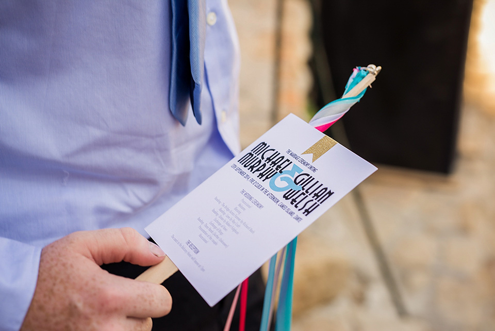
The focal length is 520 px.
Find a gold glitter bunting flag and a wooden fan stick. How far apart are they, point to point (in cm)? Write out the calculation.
Gold glitter bunting flag: at (320, 147), depth: about 38.6 cm
Wooden fan stick: at (159, 272), depth: about 38.2 cm
Offset in the image plane: about 15.0 cm
Depth offset = 38.6 - 38.2 = 0.4 cm
Straight-line distance = sqrt(offset in the image plane^2 + depth offset^2) = sqrt(15.0^2 + 0.4^2) = 15.0 cm
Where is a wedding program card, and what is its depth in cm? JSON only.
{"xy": [257, 205], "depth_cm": 38.0}
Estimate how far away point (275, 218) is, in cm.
37.1
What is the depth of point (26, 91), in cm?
38.3
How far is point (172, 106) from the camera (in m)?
0.427
